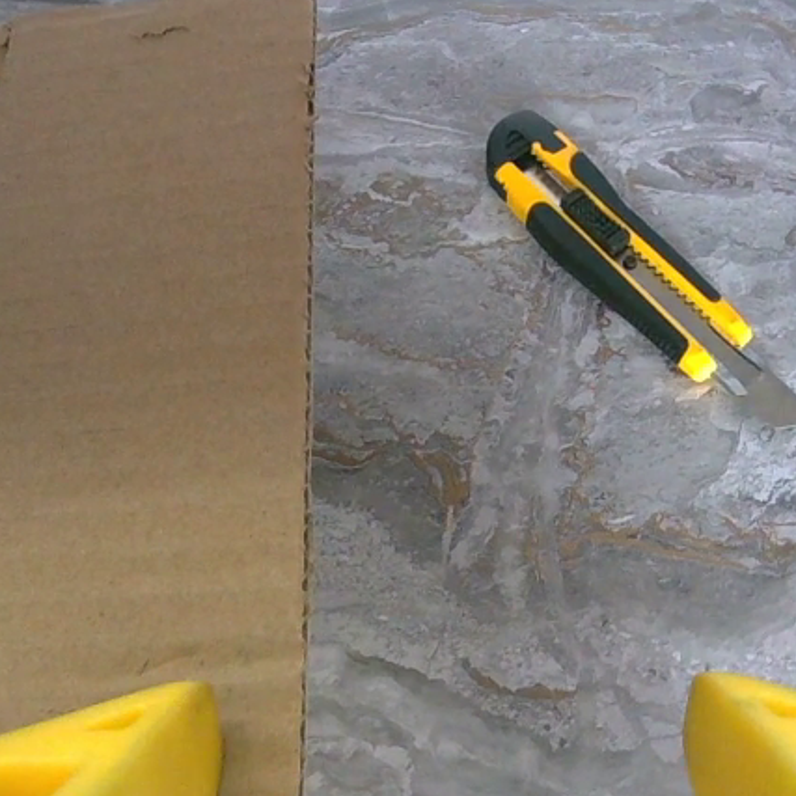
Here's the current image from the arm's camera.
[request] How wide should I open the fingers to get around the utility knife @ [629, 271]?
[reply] Maybe 3.3 centimetres.
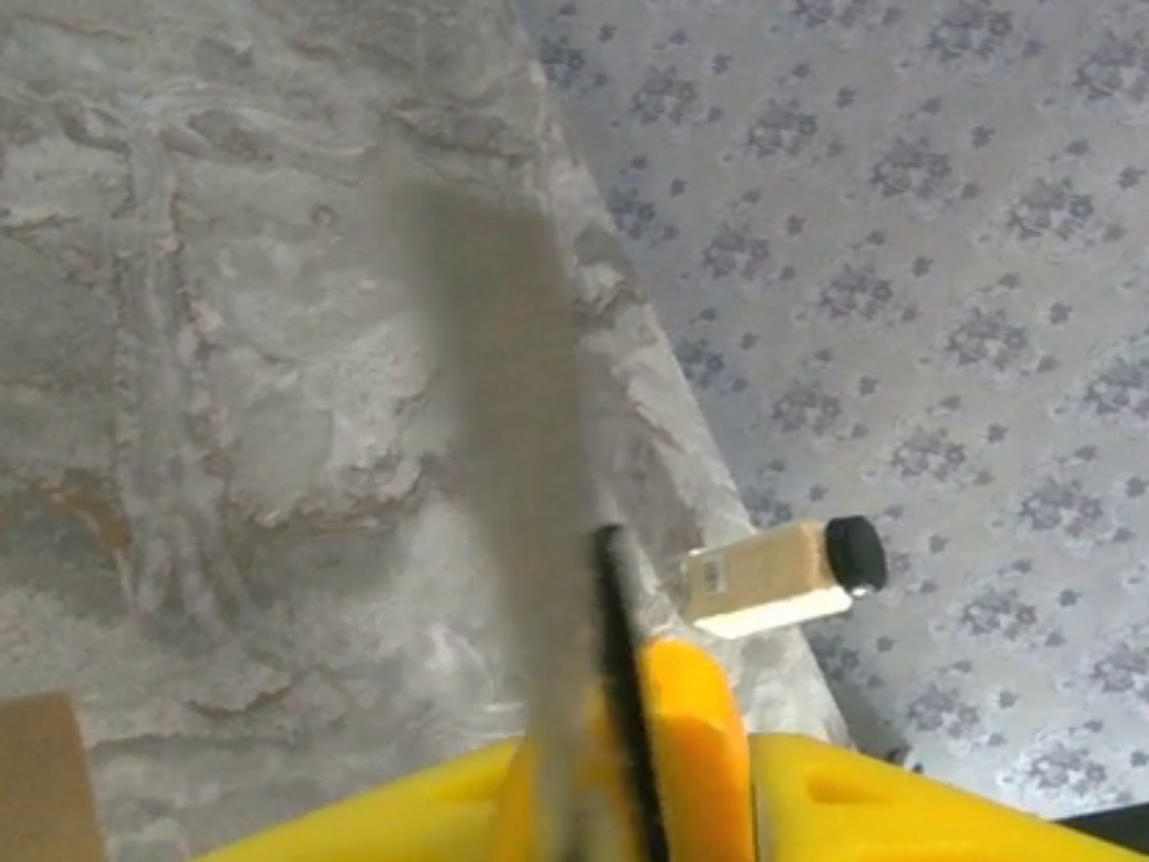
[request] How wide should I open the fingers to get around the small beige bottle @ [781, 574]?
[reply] Maybe 5.4 centimetres.
